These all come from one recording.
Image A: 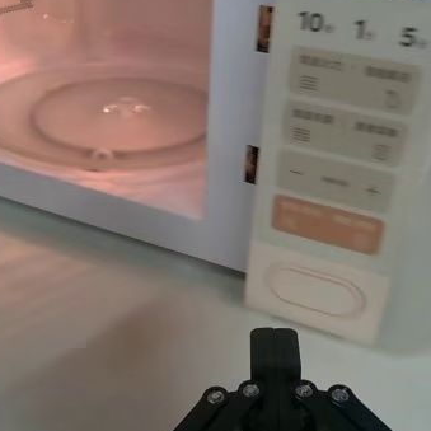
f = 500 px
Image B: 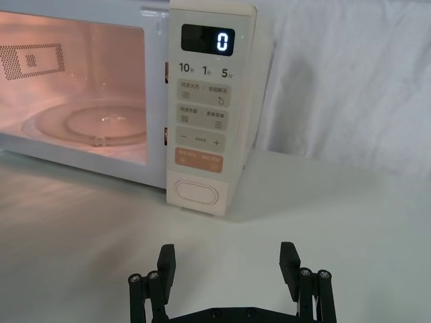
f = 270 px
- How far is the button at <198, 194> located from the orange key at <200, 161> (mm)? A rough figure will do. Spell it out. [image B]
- Forty-eight millimetres
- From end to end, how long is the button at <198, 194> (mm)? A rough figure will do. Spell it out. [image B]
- Fifty-eight millimetres
